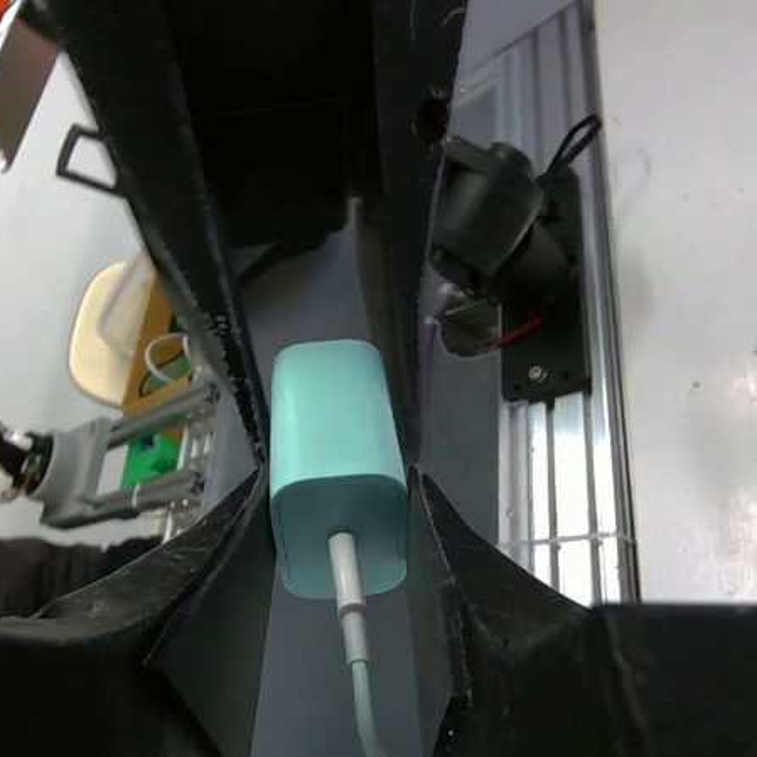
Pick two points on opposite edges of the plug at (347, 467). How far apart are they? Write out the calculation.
Physical span ≈ 2.7 cm
Edges: (270, 474), (401, 463)
Span in pixels = √((401 - 270)² + (474 - 463)²) = 131 px
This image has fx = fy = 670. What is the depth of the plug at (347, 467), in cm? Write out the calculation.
Depth = focal length × physical span / span in pixels = 670 × 2.7 / 131 = 13.8 cm
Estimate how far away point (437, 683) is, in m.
0.093
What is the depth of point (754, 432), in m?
0.386
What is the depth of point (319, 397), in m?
0.148
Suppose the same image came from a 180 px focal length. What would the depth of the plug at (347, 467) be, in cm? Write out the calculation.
Depth = focal length × physical span / span in pixels = 180 × 2.7 / 131 = 3.7 cm
